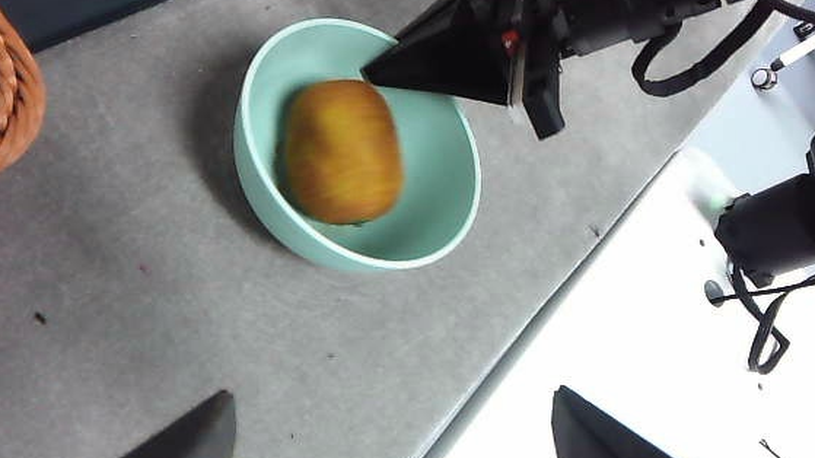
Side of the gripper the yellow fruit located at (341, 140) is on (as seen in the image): left
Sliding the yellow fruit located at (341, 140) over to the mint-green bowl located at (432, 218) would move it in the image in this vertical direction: down.
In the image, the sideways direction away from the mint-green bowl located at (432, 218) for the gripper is left.
